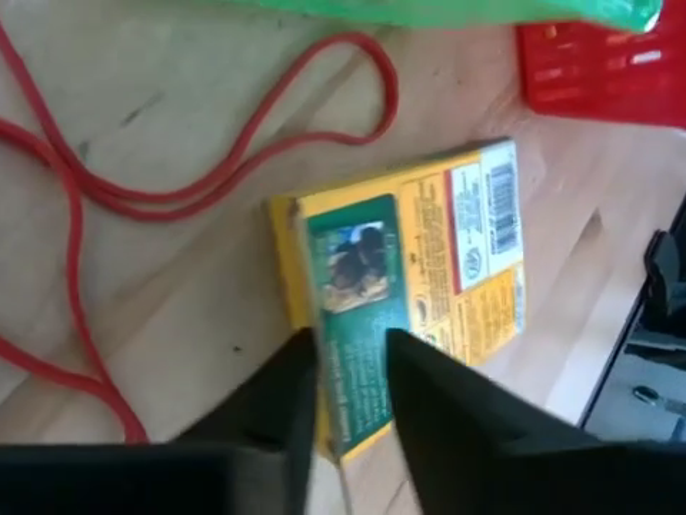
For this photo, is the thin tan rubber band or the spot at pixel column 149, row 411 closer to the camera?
Not in view.
Find the green label and give the pixel.
column 360, row 344
